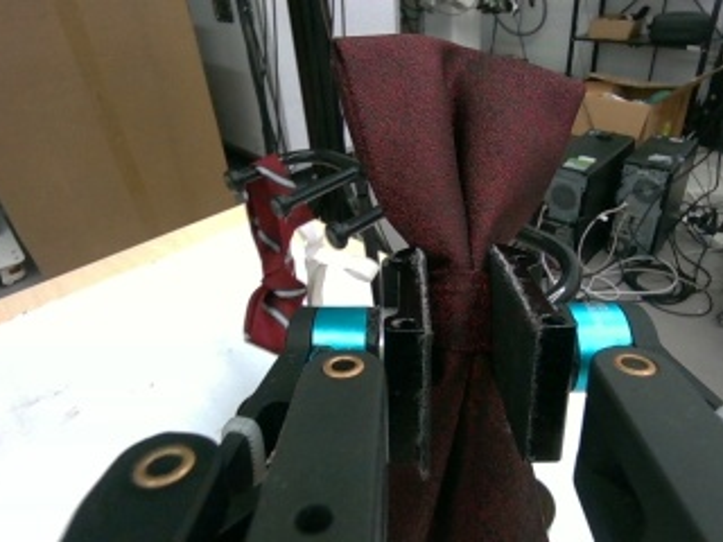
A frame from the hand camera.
**What distance is the spot at column 227, row 202 from the camera at in metres? Leave out the unit.**
2.13

**I'm trying to tell which is farther from the camera, the spot at column 195, row 116 or the spot at column 703, row 339.**
spot at column 195, row 116

**distance camera the spot at column 220, row 75
(in metres) Leave out the unit.**
2.27

**Estimate the camera's range to the spot at column 227, row 204. (in metres) Leave out the unit.**
2.13

**How far away does the spot at column 93, row 217 sit from the point where this was shot in metres? Leave out the unit.**
1.82

**Along the viewing direction, how far away is the spot at column 613, row 82 in metres? Leave out the unit.**
2.29

